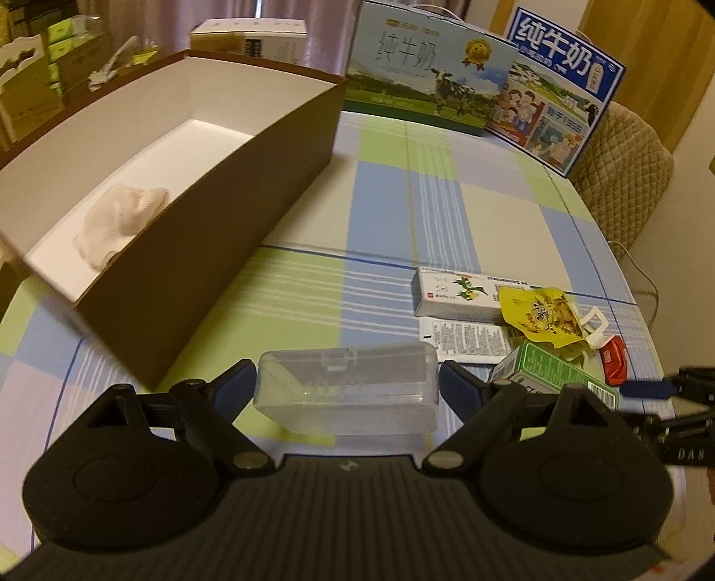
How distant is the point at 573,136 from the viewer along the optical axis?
479 mm

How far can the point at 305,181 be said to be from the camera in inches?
13.63

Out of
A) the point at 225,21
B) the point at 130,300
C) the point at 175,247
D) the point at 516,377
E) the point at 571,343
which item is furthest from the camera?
the point at 225,21

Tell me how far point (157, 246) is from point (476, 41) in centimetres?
52.8

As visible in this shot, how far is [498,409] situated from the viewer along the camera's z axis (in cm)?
7.9

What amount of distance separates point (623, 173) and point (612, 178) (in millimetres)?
47

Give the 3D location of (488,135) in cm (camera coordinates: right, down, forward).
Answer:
(27.0, -29.1, 56.8)

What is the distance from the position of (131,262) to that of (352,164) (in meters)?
0.32

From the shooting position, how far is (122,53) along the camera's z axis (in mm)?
670

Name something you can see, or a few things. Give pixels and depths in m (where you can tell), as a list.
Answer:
- checked blue-green tablecloth [447, 215]: 0.382 m
- clear plastic case [346, 393]
- brown storage box [233, 233]: 0.237 m

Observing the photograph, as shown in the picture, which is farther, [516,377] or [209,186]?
[516,377]

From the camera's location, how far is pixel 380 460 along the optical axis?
6.1 cm

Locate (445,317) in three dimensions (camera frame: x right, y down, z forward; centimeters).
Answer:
(8.5, 3.0, 28.8)

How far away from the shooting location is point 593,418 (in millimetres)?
69

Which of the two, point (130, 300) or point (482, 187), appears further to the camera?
point (482, 187)

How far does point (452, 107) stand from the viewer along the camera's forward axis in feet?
1.64

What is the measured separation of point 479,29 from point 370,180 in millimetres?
339

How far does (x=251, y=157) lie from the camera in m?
0.21
